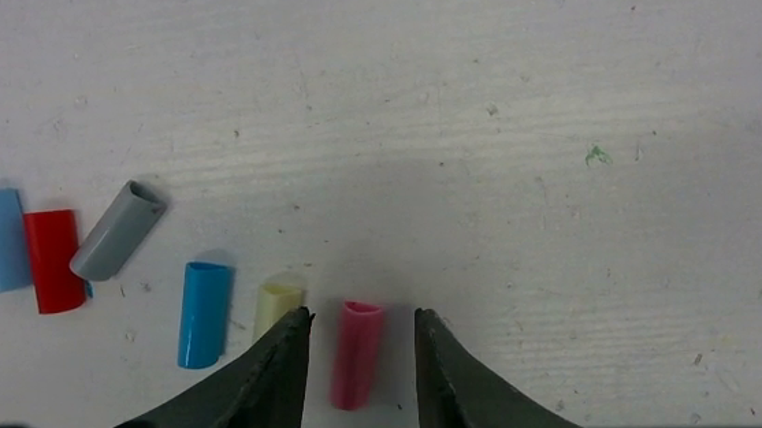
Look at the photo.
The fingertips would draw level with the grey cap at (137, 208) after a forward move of 0.03 m.
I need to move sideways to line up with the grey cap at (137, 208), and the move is 0.07 m left.
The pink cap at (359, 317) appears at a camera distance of 0.15 m.
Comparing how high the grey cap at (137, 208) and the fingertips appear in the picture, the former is higher.
